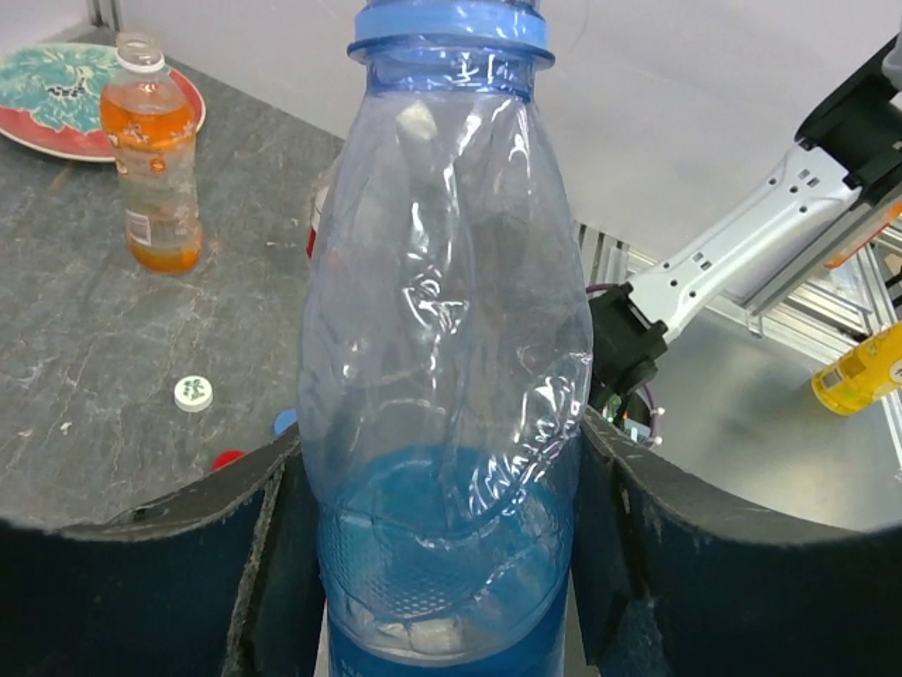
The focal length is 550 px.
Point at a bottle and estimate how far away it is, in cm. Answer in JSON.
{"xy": [145, 112], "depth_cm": 40.6}
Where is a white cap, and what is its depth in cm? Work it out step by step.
Position in the image: (192, 391)
Edge pixels: (174, 394), (212, 394)
Size in pixels = 212 - 174 = 38 px
Physical size ~ 3.0 cm
Distance = focal length * physical size / size in pixels = 550 * 3.0 / 38 = 43.4 cm
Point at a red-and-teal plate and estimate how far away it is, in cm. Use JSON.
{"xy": [51, 83], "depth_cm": 62.6}
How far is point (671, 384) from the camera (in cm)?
67.0
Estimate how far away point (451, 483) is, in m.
0.09
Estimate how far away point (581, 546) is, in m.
0.12
